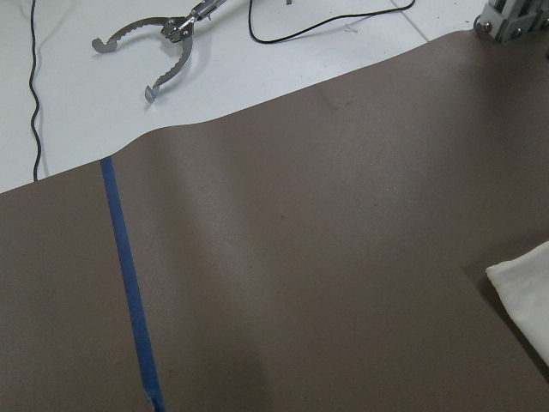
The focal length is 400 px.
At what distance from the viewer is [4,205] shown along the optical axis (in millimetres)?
332

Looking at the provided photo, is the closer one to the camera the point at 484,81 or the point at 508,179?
the point at 508,179

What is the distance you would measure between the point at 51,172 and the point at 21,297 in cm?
23.1

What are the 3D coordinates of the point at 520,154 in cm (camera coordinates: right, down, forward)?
(19.2, -4.2, 31.2)

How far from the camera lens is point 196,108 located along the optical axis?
0.508 metres

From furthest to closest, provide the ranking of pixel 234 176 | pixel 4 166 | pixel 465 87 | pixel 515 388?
pixel 4 166 → pixel 465 87 → pixel 234 176 → pixel 515 388

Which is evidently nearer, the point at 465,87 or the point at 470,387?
the point at 470,387

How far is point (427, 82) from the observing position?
356 mm

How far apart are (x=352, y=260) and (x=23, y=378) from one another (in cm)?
23.5

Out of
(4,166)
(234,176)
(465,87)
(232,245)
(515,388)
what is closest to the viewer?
(515,388)

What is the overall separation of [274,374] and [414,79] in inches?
10.89

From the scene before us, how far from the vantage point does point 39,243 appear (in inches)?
12.28

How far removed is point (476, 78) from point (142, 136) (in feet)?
0.984

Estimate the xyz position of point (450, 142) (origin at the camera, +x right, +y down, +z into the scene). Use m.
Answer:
(0.142, -0.054, 0.323)

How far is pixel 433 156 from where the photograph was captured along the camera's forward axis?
31.8 centimetres

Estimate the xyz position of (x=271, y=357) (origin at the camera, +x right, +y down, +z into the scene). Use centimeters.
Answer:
(-0.2, 9.5, 25.5)

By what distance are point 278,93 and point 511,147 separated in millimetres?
284

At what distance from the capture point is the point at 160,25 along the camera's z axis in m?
0.571

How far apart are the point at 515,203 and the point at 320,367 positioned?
185mm

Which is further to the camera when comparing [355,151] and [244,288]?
[355,151]

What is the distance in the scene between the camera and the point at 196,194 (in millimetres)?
321

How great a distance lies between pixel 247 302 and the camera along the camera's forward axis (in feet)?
0.900

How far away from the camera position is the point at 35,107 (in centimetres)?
53.6
